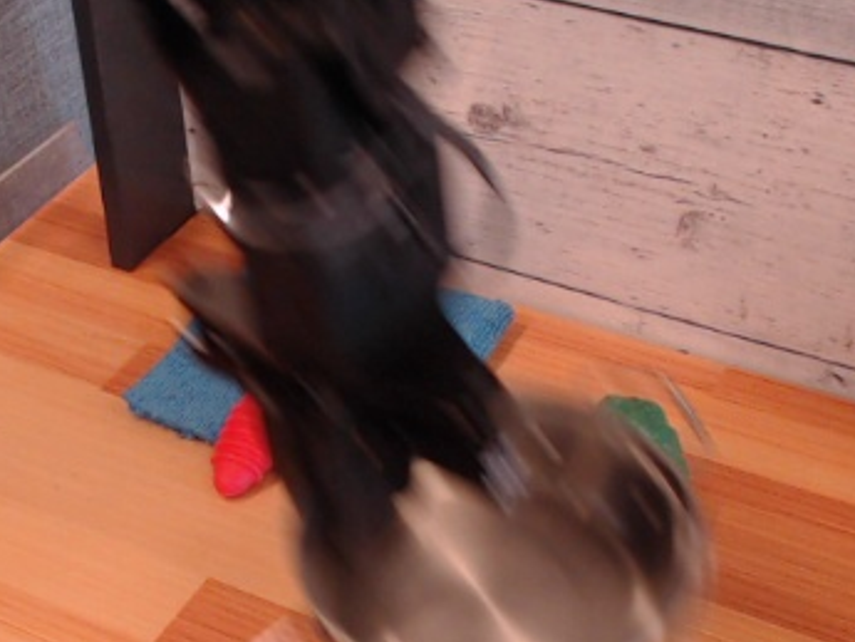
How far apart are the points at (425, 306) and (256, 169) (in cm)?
6.1
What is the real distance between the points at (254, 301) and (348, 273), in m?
0.028
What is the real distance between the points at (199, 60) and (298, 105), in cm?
2.2
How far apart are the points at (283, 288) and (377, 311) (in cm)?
2.3
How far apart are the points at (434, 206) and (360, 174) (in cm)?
3.3
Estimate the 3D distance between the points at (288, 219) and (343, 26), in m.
0.043
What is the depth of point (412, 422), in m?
0.360
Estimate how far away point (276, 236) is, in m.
0.317
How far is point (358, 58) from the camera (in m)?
0.297
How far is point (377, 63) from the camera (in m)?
0.307
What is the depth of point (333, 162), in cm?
31.4
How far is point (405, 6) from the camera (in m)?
0.316
